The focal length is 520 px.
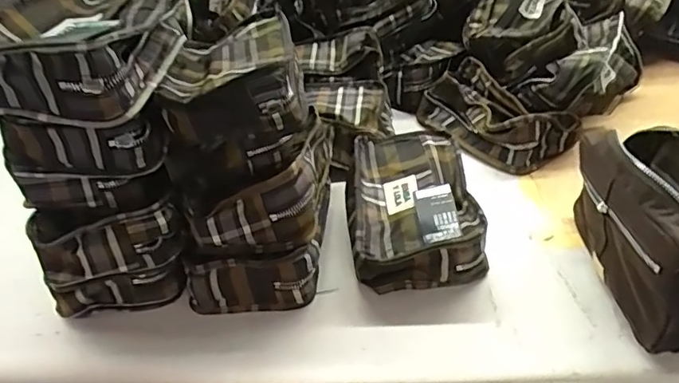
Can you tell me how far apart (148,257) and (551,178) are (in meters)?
0.456

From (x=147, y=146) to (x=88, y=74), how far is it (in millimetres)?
76

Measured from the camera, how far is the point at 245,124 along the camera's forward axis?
0.438 metres

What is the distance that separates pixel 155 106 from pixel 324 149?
21.0 centimetres

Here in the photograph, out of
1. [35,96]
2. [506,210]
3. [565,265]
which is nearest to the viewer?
[35,96]

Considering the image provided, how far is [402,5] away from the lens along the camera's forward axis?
2.435ft

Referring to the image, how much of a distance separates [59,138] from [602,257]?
1.532 feet

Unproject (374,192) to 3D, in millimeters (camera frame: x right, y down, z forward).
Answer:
(37, 1, 544)

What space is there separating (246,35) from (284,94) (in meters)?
0.155

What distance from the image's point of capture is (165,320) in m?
0.490

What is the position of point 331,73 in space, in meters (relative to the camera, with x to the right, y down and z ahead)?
(-0.010, -0.156, 0.696)

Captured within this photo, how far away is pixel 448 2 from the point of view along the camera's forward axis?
2.630 ft

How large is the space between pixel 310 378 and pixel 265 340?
0.186 ft

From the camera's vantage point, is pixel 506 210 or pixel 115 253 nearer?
pixel 115 253

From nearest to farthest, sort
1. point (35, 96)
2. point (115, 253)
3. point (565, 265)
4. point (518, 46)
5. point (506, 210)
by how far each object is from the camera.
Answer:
1. point (35, 96)
2. point (115, 253)
3. point (565, 265)
4. point (506, 210)
5. point (518, 46)

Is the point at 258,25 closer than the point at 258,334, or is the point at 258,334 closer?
the point at 258,334

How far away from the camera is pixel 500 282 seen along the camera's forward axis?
0.493m

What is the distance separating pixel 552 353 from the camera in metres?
0.429

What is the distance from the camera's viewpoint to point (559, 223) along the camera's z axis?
0.557 meters

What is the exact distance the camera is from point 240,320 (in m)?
0.482

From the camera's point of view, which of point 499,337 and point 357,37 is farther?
point 357,37

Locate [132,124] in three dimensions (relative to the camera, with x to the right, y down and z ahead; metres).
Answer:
(-0.160, -0.052, 0.406)

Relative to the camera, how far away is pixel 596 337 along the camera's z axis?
44.1 cm
